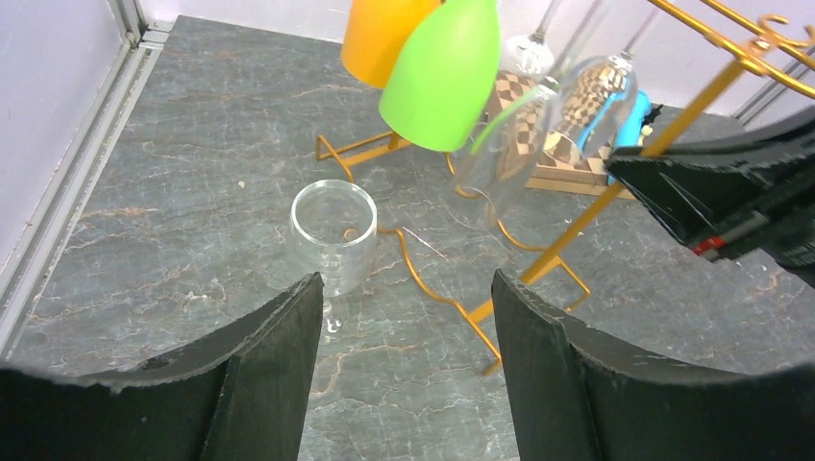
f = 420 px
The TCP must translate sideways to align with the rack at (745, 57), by 18 centimetres to the right.
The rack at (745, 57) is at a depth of 22 centimetres.
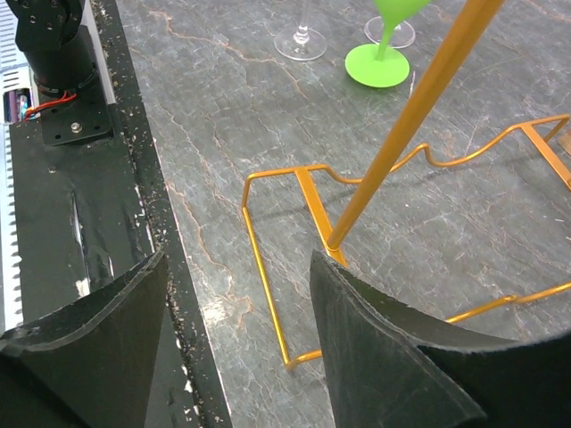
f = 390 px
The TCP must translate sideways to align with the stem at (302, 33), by 8 centimetres to the right.
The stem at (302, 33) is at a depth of 48 centimetres.
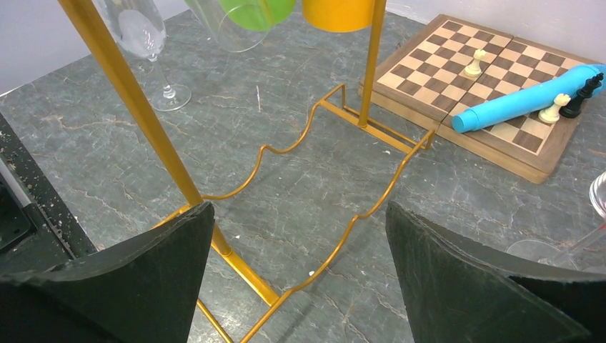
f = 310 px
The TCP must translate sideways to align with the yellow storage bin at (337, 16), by 4 centimetres to the right.
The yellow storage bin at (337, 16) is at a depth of 29 centimetres.
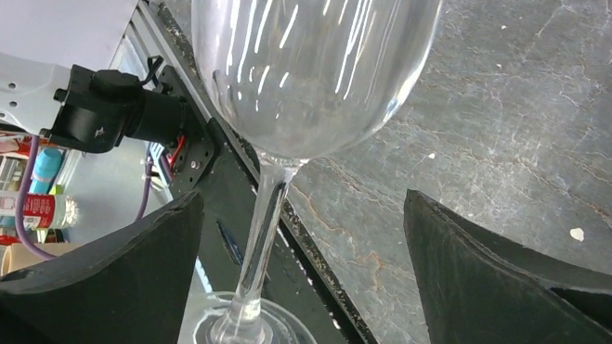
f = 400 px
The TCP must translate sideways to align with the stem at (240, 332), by 2 centimetres to the left.
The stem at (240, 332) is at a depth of 14 centimetres.
